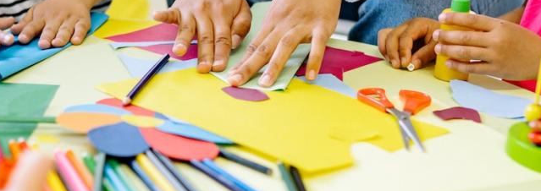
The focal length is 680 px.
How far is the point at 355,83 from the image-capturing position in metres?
0.75

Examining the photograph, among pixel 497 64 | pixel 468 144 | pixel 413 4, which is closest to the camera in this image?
pixel 468 144

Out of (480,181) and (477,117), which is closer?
(480,181)

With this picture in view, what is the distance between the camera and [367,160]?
557 mm

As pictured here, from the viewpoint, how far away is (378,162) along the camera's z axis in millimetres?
554

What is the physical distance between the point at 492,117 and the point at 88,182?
39 centimetres

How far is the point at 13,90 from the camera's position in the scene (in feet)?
2.22

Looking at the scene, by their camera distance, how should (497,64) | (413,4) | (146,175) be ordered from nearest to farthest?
1. (146,175)
2. (497,64)
3. (413,4)

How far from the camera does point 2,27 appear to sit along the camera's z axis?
872 mm

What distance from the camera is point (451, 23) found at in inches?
29.9

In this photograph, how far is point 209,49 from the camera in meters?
0.80

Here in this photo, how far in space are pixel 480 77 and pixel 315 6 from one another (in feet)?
0.71

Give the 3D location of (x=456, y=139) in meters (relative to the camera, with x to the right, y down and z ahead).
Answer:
(0.16, 0.04, 0.61)

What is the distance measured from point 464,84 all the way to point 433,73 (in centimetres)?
5

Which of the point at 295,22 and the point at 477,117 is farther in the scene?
the point at 295,22

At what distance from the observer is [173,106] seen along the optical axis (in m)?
0.65

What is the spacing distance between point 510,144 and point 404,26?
30 cm

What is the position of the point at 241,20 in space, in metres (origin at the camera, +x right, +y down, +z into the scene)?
(-0.04, -0.10, 0.89)

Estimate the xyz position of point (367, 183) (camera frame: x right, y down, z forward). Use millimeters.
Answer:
(73, 67, 519)

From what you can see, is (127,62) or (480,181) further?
(127,62)

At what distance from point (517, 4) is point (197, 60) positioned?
68 centimetres

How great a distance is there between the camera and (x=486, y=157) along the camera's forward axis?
58cm

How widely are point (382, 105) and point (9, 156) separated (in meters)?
0.35
